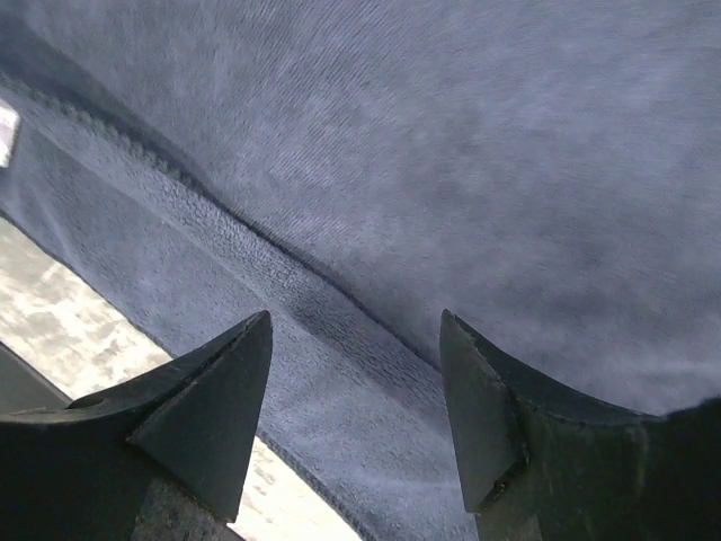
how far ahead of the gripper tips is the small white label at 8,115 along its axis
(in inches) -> Roughly 2.9 in ahead of the tips.
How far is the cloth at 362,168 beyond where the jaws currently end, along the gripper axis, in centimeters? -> 4.2 cm in the pointing direction.
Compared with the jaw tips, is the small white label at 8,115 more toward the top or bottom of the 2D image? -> The small white label at 8,115 is closer to the top edge than the jaw tips.
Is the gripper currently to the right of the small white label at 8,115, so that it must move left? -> Yes.
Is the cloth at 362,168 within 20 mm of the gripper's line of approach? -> No.
